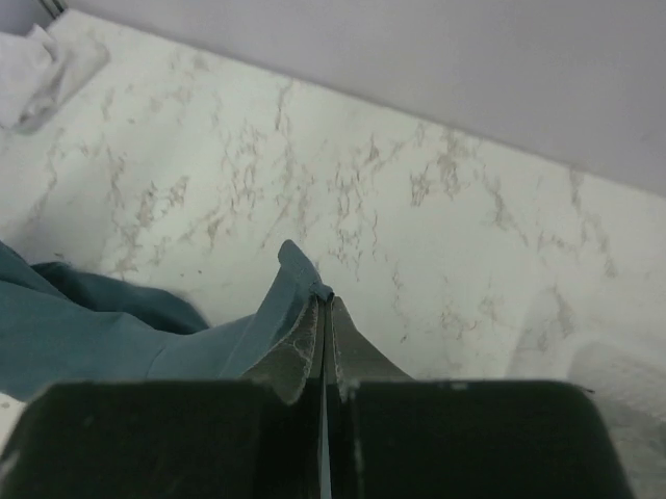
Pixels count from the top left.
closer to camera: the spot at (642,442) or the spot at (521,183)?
the spot at (642,442)
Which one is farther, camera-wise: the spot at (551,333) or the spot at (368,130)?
the spot at (368,130)
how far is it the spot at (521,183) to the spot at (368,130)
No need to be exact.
216 millimetres
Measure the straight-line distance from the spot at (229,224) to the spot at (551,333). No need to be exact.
401 millimetres
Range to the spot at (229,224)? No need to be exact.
528 millimetres
